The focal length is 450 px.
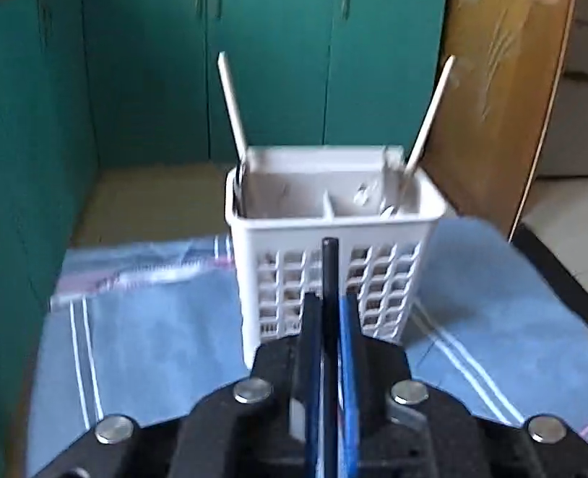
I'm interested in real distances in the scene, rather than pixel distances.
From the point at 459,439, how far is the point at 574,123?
192.6cm

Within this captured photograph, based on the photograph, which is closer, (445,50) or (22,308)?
(22,308)

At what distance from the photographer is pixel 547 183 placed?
172.6 cm

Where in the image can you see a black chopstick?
(330,427)

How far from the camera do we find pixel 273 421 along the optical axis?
7.5cm

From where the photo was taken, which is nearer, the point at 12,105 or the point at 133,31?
the point at 12,105

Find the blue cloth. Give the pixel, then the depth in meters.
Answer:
[155, 355], 0.371 meters

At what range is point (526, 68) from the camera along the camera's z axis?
105.1 cm

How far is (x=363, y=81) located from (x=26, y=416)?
1460 millimetres

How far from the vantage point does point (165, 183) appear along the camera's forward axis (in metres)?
1.54

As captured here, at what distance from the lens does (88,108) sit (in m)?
1.37

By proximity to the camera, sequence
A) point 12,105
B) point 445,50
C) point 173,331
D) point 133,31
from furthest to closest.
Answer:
1. point 445,50
2. point 133,31
3. point 12,105
4. point 173,331

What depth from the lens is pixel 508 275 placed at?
1.514ft

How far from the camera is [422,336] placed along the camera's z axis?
399 millimetres

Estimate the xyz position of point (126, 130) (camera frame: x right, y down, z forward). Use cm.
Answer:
(-60.2, -37.4, 147.5)

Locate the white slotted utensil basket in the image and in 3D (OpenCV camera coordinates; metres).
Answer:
(287,235), at (-0.004, -0.002, 0.276)

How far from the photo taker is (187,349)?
1.244ft

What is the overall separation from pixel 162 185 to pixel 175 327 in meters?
1.23

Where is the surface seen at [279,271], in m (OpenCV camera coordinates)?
(-0.010, 0.021, 0.296)

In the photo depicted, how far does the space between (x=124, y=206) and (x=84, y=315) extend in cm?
109.1
